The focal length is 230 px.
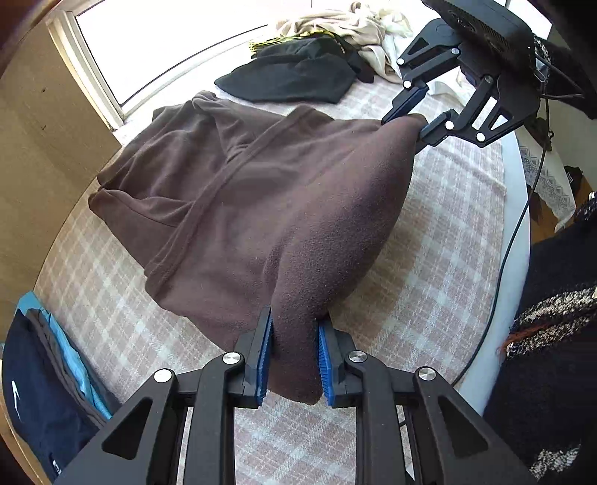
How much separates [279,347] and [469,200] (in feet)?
0.99

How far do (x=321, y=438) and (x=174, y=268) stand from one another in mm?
210

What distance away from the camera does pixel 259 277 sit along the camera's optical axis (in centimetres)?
17.5

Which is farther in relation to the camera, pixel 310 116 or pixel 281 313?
pixel 310 116

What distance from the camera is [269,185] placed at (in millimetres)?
207

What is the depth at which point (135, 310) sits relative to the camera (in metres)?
0.20

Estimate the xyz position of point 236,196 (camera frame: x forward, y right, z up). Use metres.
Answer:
(0.205, -0.056, 0.054)

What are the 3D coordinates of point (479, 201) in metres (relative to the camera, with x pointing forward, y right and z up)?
(0.238, 0.256, 0.073)

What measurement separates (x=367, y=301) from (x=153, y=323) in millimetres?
218

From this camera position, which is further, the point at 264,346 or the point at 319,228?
the point at 319,228

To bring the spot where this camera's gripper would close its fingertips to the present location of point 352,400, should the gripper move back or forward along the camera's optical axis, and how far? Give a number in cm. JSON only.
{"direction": "back", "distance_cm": 6.6}

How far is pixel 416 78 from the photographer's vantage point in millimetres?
151

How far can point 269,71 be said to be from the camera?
30.8 centimetres

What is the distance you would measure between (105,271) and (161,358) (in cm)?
14.0

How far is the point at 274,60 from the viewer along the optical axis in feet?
1.00

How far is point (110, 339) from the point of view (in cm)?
19.1

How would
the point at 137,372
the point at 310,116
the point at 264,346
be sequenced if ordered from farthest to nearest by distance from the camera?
the point at 310,116 → the point at 137,372 → the point at 264,346

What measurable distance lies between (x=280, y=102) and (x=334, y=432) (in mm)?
426

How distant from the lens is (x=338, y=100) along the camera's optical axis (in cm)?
29.6

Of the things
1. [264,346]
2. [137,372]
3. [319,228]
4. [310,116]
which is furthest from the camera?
[310,116]

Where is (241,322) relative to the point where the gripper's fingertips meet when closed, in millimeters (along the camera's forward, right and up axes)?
(38, -42, -18)

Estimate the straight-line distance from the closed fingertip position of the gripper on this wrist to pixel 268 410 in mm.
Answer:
116

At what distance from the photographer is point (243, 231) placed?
19.4 cm

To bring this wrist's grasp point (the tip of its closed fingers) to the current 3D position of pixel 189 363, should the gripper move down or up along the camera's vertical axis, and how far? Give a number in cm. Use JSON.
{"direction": "down", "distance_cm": 7.2}

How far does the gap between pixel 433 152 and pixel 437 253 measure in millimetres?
163

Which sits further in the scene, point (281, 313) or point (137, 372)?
point (137, 372)

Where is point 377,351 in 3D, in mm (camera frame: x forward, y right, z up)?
(183, 72, -87)
